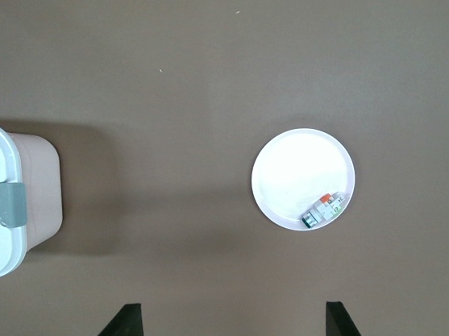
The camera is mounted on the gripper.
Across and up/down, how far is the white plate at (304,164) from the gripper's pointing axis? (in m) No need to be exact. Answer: Right: 0.10m, then up: 0.07m.
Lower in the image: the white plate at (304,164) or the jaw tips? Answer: The jaw tips.
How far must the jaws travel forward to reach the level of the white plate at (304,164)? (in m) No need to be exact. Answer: 0.41m.
